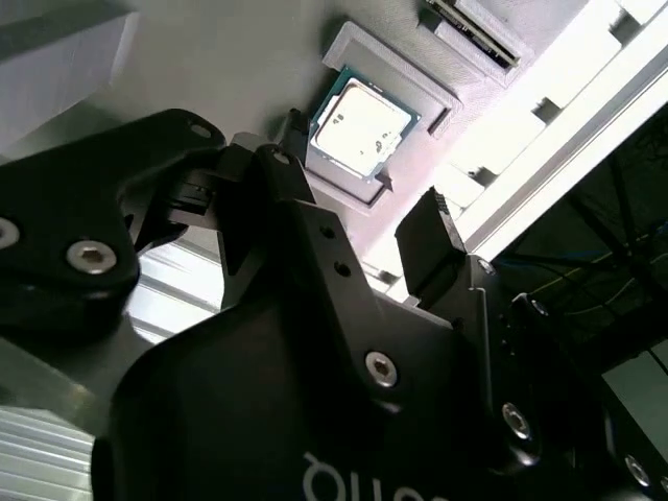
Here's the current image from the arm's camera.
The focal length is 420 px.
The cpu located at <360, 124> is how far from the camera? 169 mm.
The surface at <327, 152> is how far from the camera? 177 mm.
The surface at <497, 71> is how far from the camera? 145 mm.
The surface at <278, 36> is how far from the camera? 161 mm.
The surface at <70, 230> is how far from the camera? 65 mm.
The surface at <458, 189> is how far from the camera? 211 mm.
